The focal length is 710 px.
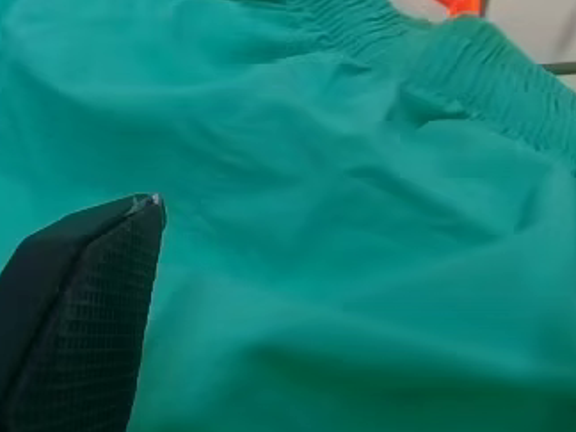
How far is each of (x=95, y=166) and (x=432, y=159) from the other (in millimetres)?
85

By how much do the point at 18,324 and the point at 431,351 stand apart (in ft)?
0.256

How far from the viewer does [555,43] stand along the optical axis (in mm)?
233

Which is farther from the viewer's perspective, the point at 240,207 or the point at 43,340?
the point at 240,207

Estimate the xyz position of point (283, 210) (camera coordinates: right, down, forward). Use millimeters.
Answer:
(-1, -2, 162)

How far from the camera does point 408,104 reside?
7.29 inches

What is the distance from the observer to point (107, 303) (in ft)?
0.274

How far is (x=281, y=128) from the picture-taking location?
0.167 meters

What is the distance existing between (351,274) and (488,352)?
34 mm

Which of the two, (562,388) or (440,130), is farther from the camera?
(440,130)

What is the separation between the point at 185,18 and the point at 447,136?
0.093 metres

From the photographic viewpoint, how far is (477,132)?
17.7 cm

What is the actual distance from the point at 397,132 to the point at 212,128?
0.046m

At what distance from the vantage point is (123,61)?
0.204m

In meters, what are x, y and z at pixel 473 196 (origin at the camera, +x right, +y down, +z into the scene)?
(0.044, -0.005, 0.161)

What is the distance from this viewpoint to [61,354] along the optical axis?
0.071 meters

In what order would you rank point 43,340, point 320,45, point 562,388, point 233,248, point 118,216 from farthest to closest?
1. point 320,45
2. point 233,248
3. point 562,388
4. point 118,216
5. point 43,340

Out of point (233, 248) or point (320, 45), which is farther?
point (320, 45)

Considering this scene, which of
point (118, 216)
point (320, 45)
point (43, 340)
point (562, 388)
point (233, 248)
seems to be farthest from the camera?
point (320, 45)

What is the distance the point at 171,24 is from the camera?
0.216 m

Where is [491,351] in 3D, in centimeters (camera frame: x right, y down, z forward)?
(3.7, 2.4, 12.6)

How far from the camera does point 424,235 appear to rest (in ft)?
0.505

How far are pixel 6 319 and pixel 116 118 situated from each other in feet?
0.382
